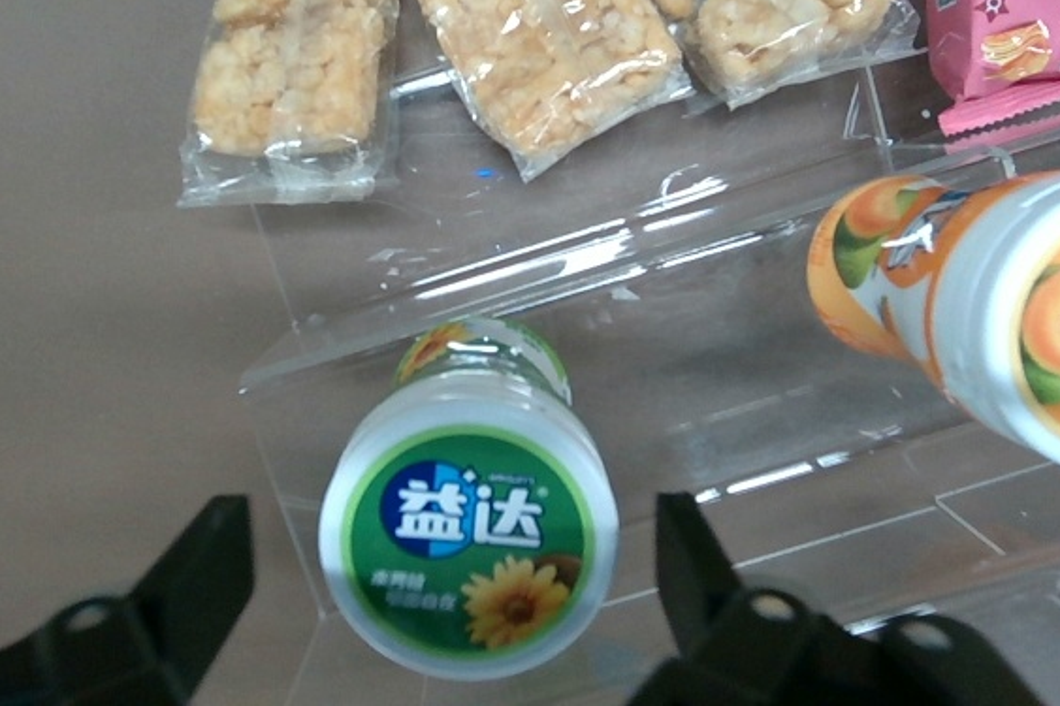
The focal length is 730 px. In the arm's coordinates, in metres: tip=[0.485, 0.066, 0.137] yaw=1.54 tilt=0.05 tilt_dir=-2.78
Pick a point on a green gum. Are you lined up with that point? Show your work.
Green gum: at (467, 518)
Spot straight below the gripper: (459, 504)
Offset right in the image ≈ 0.004 m
Offset up in the image ≈ 0.009 m
Image right, in the arm's axes = (cos(yaw), sin(yaw)) = (cos(1.54), sin(1.54)) = (0.031, 1.000)
Image up, in the arm's axes = (-sin(yaw), cos(yaw)) = (-1.000, 0.031)
Move = offset right × image right + offset up × image up = 0.004 × (0.031, 1.000) + 0.009 × (-1.000, 0.031) = (-0.009, 0.004) m
New position = tip + move = (0.485, 0.066) + (-0.009, 0.004) = (0.476, 0.070) m
Length of the move = √((-0.009)² + 0.004²) = 0.010 m
Lined up (within 0.02 m)? 0.010 < 0.02, so yes
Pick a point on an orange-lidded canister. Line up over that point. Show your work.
Orange-lidded canister: at (996, 309)
Spot straight below the gripper: (459, 504)
Offset right in the image ≈ 0.098 m
Offset up in the image ≈ 0.044 m
Image right, in the arm's axes = (cos(yaw), sin(yaw)) = (cos(1.54), sin(1.54)) = (0.031, 1.000)
Image up, in the arm's axes = (-sin(yaw), cos(yaw)) = (-1.000, 0.031)
Move = offset right × image right + offset up × image up = 0.098 × (0.031, 1.000) + 0.044 × (-1.000, 0.031) = (-0.041, 0.099) m
New position = tip + move = (0.485, 0.066) + (-0.041, 0.099) = (0.444, 0.165) m
Length of the move = √((-0.041)² + 0.099²) = 0.107 m
Lined up already (within 0.02 m)? 0.107 ≥ 0.02, so no
